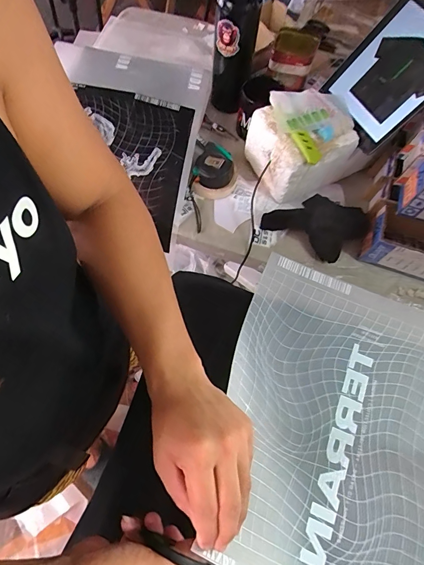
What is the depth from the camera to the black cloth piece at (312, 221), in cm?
63.5
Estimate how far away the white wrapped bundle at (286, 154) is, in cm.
64.8
